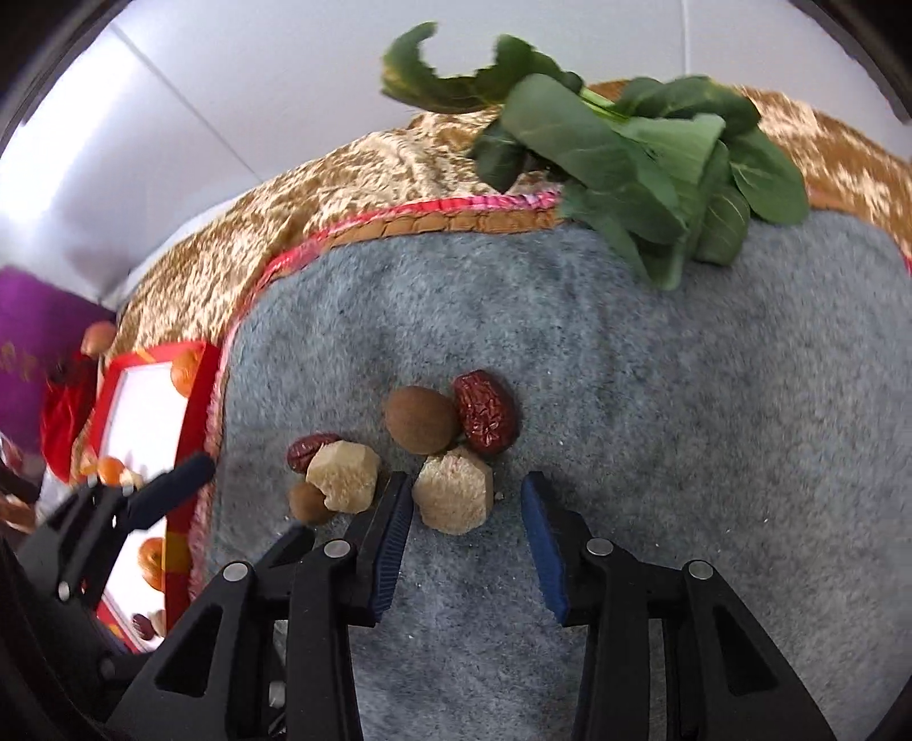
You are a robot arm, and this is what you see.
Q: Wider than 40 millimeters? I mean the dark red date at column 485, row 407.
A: No
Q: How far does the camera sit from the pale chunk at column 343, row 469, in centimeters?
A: Approximately 11.8 centimeters
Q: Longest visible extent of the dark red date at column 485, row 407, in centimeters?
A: Approximately 2.9 centimeters
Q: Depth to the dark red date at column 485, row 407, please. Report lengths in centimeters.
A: Approximately 11.6 centimeters
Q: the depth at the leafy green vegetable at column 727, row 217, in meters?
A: Approximately 0.091 meters
